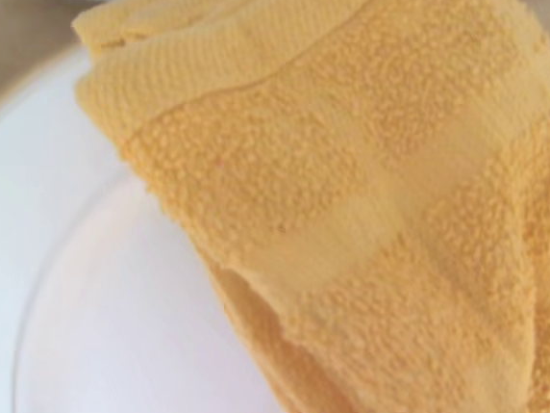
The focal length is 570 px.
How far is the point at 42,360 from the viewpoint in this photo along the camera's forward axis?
7.33 inches

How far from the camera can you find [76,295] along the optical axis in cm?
18.9

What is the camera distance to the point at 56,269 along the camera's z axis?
0.19 meters

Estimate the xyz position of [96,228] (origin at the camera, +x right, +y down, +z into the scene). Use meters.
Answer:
(-0.058, 0.007, 0.190)

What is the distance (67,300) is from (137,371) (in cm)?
3.2

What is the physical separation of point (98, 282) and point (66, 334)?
0.063ft

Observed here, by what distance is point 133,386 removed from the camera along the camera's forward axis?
0.19 metres

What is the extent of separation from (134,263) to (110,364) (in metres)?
0.03

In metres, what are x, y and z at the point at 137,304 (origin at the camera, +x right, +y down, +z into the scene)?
(-0.045, 0.032, 0.189)

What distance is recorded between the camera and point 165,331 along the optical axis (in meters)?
0.19

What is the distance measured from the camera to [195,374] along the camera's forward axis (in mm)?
189

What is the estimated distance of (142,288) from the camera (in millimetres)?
190

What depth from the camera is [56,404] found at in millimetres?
185
